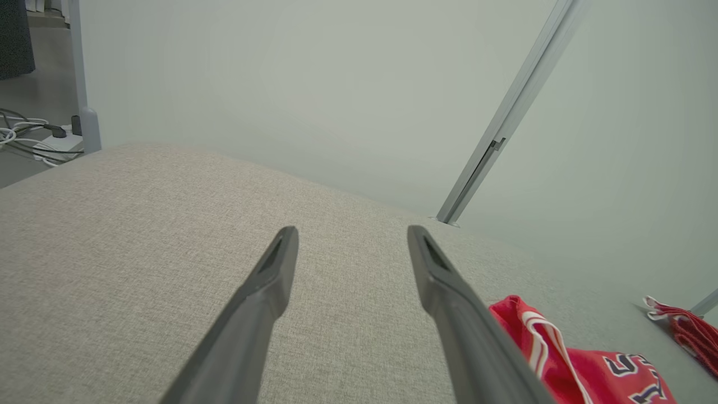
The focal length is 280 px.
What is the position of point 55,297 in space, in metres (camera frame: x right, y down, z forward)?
(-0.199, 0.067, 0.173)

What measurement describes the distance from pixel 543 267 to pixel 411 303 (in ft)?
0.992

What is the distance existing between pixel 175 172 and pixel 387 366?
329mm

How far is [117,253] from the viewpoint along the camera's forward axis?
217mm

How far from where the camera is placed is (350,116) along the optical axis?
2.110 feet

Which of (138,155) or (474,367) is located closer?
(474,367)

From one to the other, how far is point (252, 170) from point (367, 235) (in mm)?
208

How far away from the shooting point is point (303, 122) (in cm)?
65.1

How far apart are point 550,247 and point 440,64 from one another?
610 mm

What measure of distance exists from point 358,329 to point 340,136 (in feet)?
1.671

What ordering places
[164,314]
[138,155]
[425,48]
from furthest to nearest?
[425,48]
[138,155]
[164,314]

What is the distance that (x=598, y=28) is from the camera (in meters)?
0.554

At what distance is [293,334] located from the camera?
0.204 metres

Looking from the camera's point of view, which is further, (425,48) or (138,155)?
(425,48)

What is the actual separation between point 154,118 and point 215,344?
77.2 cm

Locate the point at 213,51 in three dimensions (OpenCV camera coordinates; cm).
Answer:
(-30.2, -30.4, 57.7)

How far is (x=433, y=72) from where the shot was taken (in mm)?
596

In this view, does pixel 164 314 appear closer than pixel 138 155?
Yes

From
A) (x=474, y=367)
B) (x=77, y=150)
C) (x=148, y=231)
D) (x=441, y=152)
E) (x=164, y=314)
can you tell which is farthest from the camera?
(x=77, y=150)

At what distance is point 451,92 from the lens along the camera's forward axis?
614mm

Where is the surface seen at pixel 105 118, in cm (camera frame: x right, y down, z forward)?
(-61.2, -18.7, 65.3)

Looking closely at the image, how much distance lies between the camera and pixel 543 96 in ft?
2.039

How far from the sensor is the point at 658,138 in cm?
63.5
